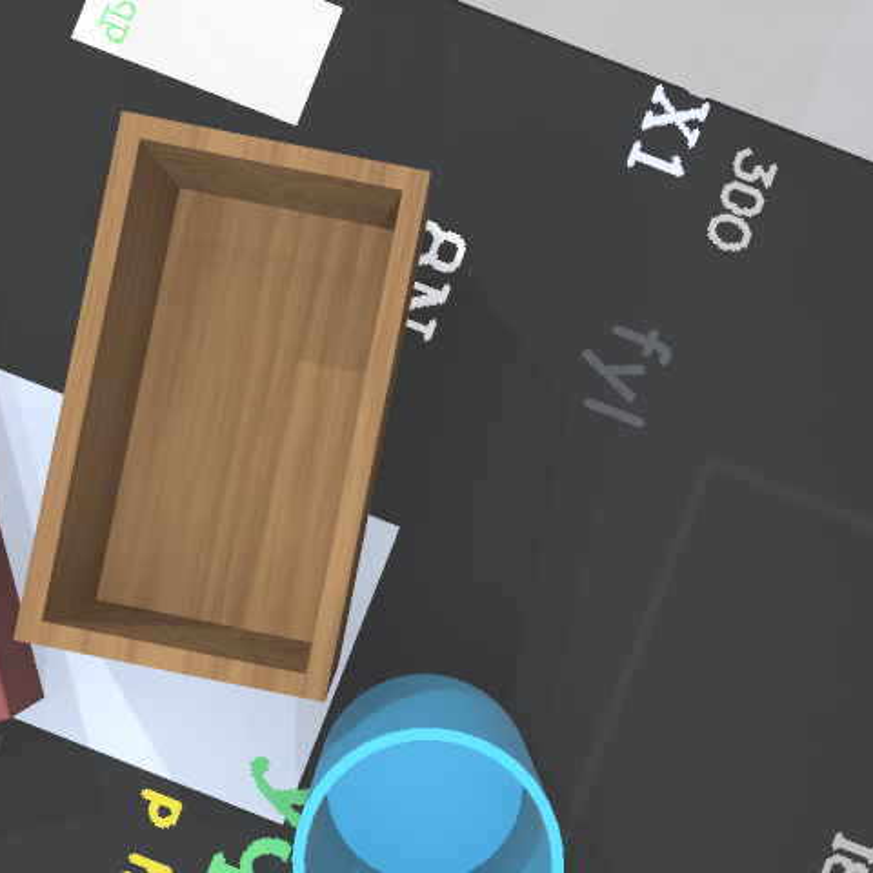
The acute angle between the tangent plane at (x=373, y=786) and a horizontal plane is 0 degrees.
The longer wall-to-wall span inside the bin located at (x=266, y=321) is 13.4 cm.
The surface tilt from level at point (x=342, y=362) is 0 degrees.
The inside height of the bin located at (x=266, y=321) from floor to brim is 7.5 cm.
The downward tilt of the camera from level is 88 degrees.
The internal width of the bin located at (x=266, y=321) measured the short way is 7.3 cm.
